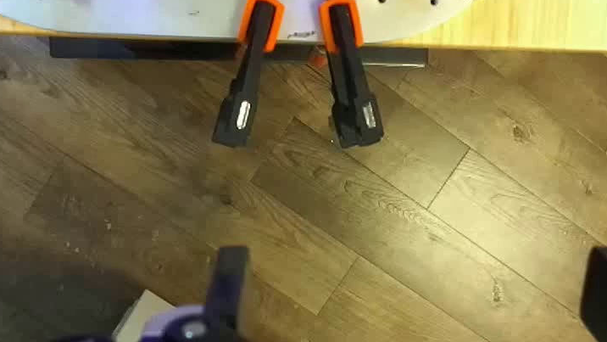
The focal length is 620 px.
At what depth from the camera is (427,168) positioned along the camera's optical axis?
126.5cm

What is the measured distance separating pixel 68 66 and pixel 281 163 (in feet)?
1.446

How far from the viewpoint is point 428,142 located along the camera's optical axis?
1261 millimetres

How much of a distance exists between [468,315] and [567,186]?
33.7cm

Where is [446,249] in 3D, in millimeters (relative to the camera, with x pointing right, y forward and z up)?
(296, 1280, -162)

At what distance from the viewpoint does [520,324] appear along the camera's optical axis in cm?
130.5

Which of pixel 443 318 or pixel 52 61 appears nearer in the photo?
pixel 52 61

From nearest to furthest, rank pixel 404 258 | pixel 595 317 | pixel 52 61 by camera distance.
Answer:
pixel 595 317, pixel 52 61, pixel 404 258

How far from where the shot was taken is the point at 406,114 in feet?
4.112

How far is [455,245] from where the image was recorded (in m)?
1.282

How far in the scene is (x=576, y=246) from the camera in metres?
1.302

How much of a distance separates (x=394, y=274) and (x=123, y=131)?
0.613 meters

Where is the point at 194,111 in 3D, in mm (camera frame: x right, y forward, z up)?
(-211, 1217, 114)

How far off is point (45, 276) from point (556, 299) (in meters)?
1.051

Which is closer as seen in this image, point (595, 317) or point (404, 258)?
point (595, 317)

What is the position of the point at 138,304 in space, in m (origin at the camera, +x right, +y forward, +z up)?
(-0.280, 1.044, -0.227)

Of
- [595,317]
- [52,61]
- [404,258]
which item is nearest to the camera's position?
[595,317]

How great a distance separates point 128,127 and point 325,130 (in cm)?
38.1

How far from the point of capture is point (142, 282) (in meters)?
1.230

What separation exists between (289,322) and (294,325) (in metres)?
0.013

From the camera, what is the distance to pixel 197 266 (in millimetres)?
1239

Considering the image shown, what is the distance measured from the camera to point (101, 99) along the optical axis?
1198mm
